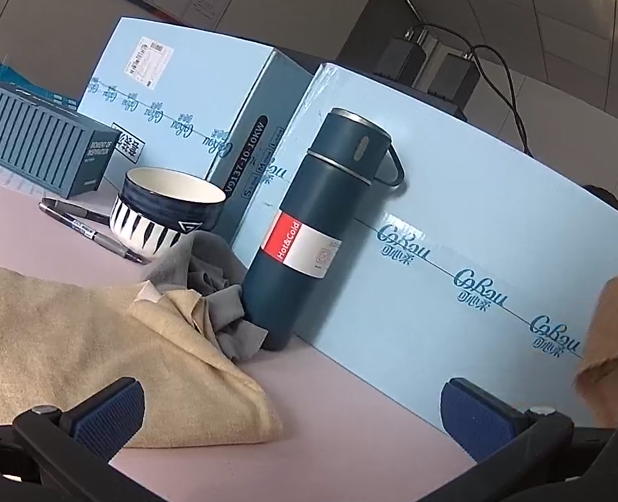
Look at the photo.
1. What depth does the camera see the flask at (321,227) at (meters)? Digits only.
0.401
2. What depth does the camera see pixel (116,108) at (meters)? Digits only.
0.722
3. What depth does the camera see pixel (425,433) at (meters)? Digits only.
0.411
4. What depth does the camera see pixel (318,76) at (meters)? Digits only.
0.483
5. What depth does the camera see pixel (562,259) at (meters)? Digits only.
0.390
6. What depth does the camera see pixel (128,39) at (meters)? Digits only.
0.744
